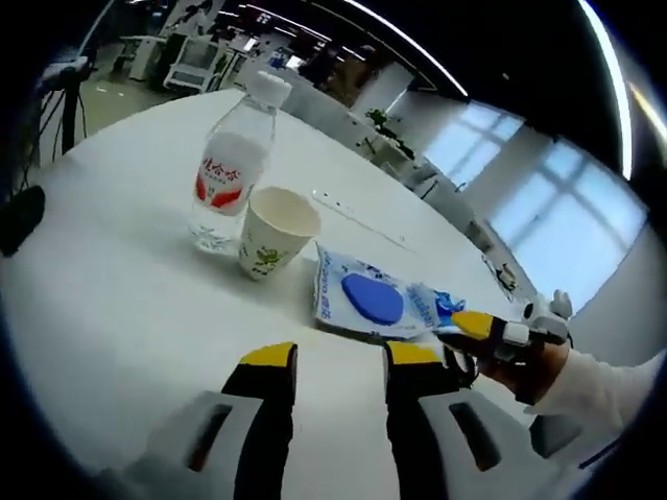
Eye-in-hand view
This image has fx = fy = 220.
camera depth of point (419,304): 13.3in.
camera depth of point (300,82): 31.1in.
camera depth of point (377,91): 177.9in.
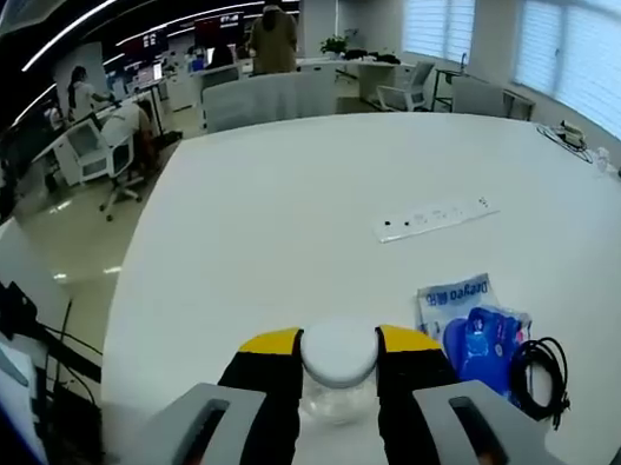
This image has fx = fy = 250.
camera depth of point (306,153): 23.4in.
camera depth of point (336,365): 3.2in.
camera depth of point (401,59): 129.8in.
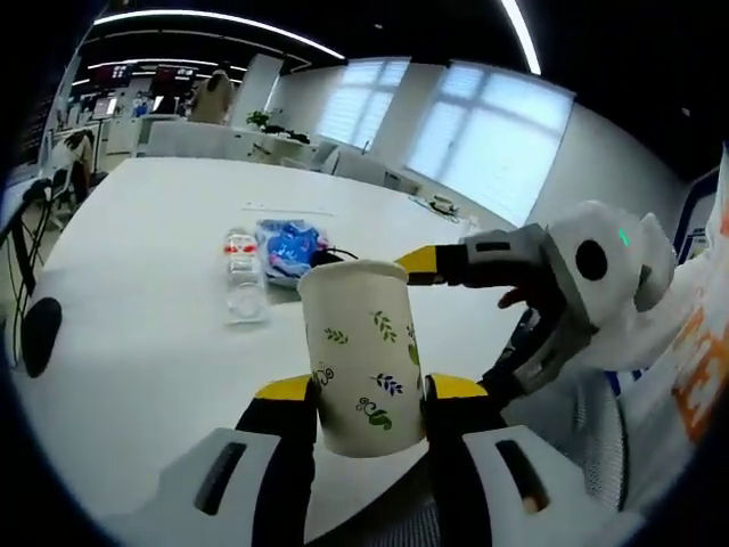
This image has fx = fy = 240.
camera depth of point (280,238): 15.6in.
camera depth of point (292,316): 11.4in.
camera depth of point (183,397): 5.5in.
